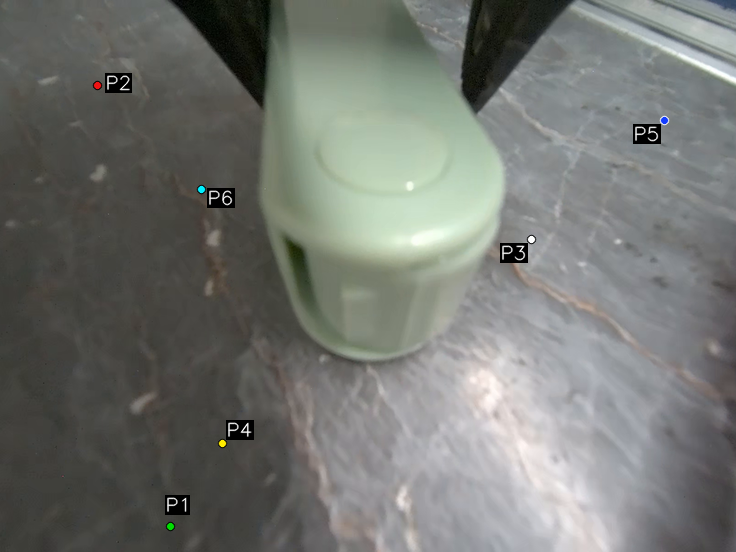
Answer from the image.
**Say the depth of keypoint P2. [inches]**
3.9 inches.

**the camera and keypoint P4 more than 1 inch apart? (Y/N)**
Y.

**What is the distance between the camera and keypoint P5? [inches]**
3.6 inches.

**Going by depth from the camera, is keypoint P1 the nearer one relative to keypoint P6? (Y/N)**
Y.

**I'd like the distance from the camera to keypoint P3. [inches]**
2.6 inches.

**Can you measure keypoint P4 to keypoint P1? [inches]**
0.4 inches.

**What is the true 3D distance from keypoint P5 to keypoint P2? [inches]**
6.9 inches.

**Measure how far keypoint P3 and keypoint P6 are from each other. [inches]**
3.0 inches.

